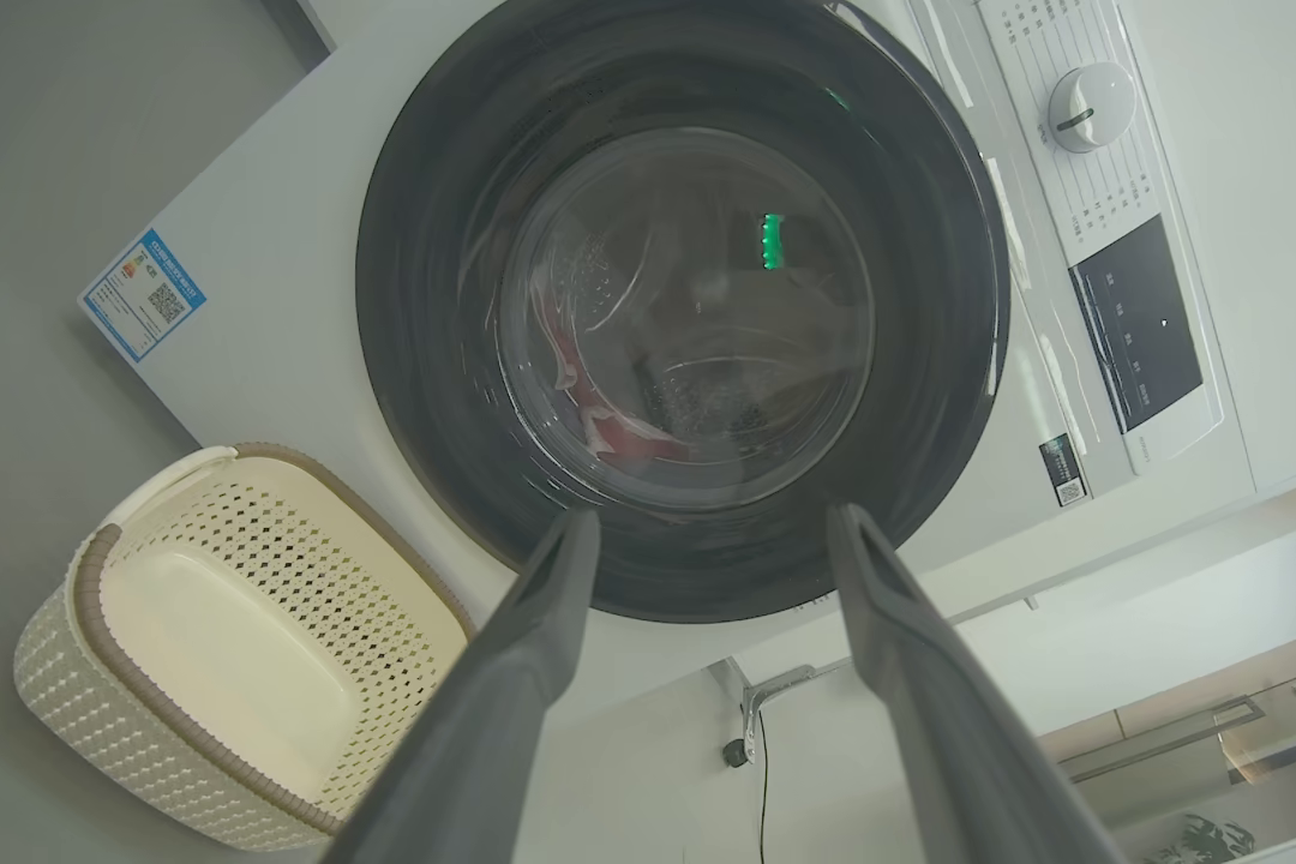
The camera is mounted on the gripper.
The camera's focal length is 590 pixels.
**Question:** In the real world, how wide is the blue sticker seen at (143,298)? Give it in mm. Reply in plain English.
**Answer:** The width of the blue sticker seen at (143,298) is 61 mm.

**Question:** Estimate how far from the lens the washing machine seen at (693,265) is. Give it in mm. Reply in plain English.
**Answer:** The depth of the washing machine seen at (693,265) is 437 mm.

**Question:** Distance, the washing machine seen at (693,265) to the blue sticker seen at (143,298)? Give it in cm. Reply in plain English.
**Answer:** From the washing machine seen at (693,265) to the blue sticker seen at (143,298) it is 41.7 cm.

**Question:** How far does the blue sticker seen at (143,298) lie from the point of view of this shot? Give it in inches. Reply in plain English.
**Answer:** The estimated depth of the blue sticker seen at (143,298) from the camera is 16.5 in.

